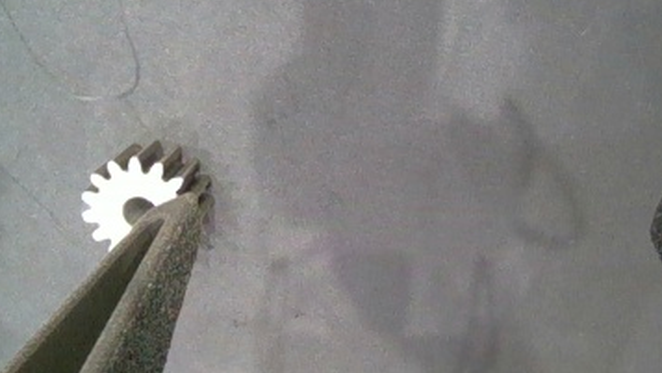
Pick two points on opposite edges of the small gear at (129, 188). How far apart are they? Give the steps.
True size ≈ 4.8 cm
Edges: (89, 222), (175, 151)
Size in the image = √((175 - 89)² + (222 - 151)²) = 112 px
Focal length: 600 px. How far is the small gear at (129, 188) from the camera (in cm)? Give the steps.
Distance from the camera = focal length · true size / size in the image = 600 · 4.8 / 112 = 25.7 cm
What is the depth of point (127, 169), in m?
0.257
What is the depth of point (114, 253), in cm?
10.4
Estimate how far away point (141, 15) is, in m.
0.255
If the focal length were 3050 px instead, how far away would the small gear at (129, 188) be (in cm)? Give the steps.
Distance from the camera = focal length · true size / size in the image = 3050 · 4.8 / 112 = 130.7 cm
